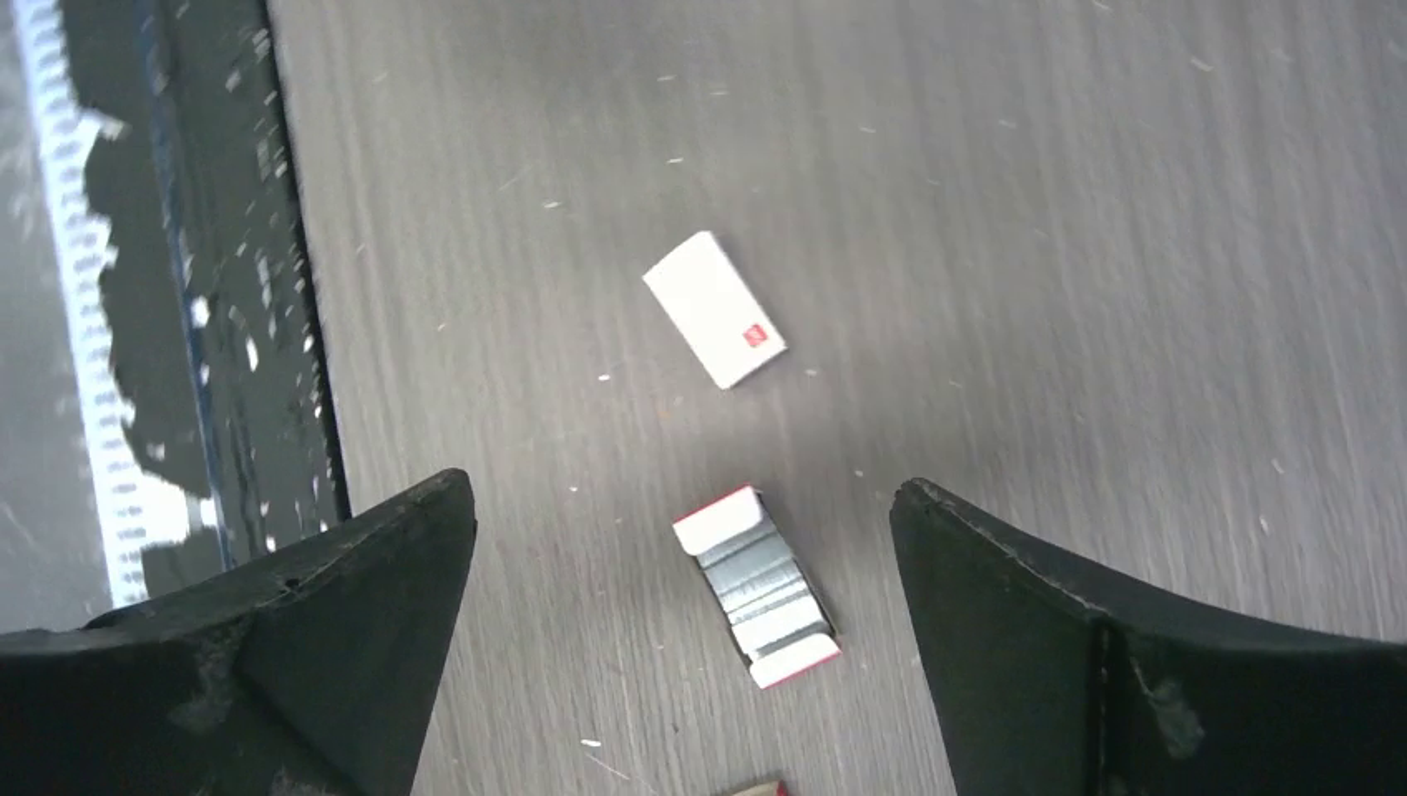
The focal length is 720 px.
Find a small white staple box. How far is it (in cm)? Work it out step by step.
Pixel: (710, 305)
Endpoints: (674, 251), (754, 368)
Size in the image = √((754 − 674)² + (368 − 251)²) = 142 px
Physical size ≈ 5.7 cm
Depth = focal length × physical size ÷ size in the image = 720 × 5.7 ÷ 142 = 28.9 cm
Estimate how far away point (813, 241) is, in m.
0.289
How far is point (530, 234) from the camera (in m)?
0.308
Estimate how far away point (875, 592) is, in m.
0.289
